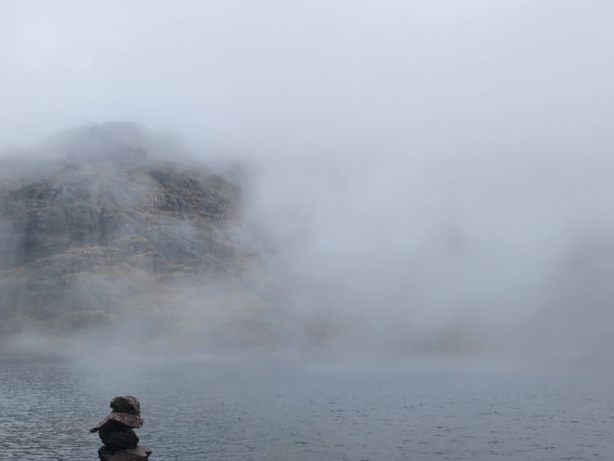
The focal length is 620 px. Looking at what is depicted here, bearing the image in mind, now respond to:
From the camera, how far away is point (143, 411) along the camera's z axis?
68701mm

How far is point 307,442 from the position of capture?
51190 millimetres

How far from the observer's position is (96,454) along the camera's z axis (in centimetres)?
4034

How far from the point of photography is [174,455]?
4273cm

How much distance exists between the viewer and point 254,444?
48963mm

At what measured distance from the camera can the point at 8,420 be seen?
57.5 m

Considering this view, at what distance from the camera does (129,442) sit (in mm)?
25760

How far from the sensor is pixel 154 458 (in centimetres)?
4105

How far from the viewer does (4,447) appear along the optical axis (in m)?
42.2
